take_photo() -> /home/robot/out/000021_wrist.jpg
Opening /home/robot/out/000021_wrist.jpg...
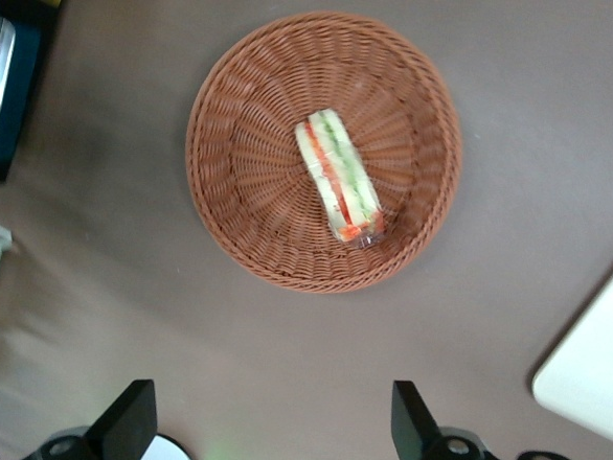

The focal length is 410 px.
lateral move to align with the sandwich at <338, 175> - 0.04 meters to the right
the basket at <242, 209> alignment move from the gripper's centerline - 0.07 meters to the left, then 0.05 meters up
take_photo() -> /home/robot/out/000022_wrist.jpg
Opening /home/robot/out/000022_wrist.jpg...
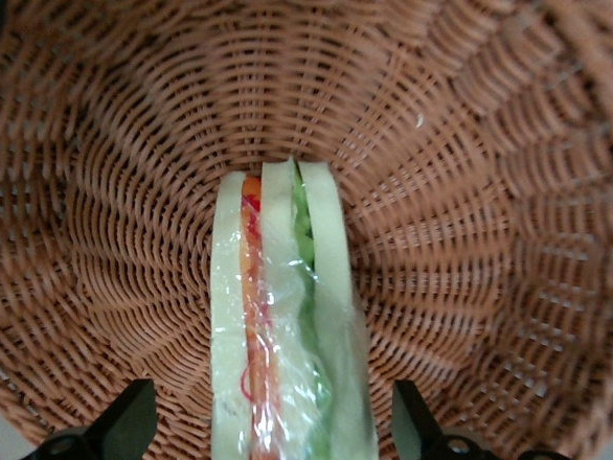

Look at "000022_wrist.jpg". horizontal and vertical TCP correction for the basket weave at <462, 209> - 0.08 meters to the right, then 0.07 meters up
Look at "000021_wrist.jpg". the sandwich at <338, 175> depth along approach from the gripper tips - 0.25 meters
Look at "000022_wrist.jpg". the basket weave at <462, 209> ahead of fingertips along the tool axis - 0.02 meters
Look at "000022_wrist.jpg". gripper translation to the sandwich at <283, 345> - 0.00 meters to the right, then 0.03 meters up, then 0.03 meters back
